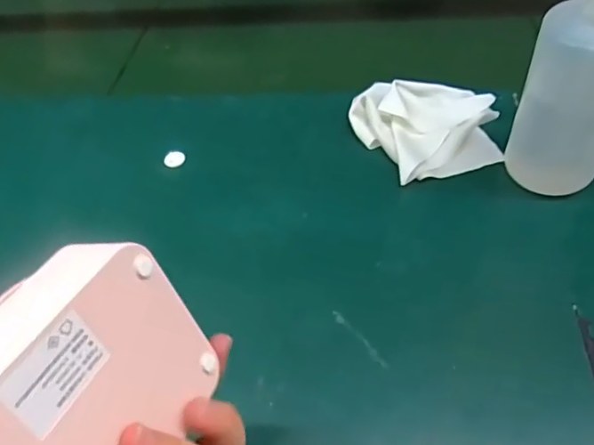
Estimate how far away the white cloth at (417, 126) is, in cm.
50.3
